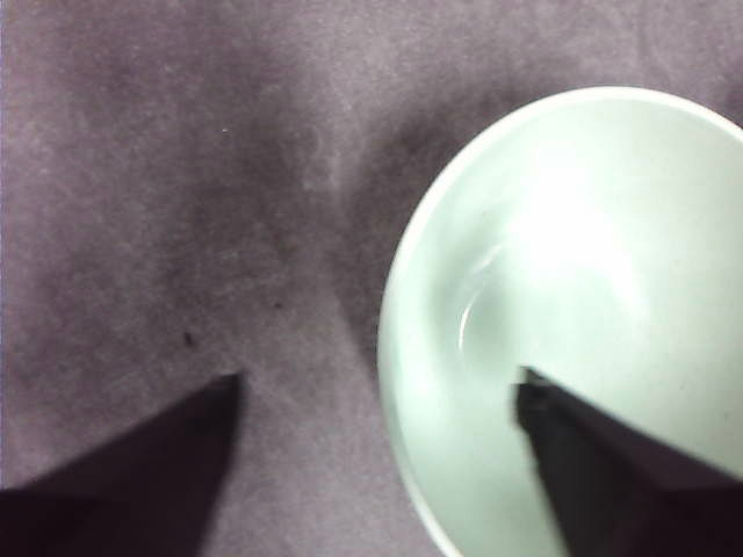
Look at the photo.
Query: how far from the pale green bowl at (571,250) are the gripper tips right now
Report lengths in m. A rough figure will do.
Result: about 0.10 m
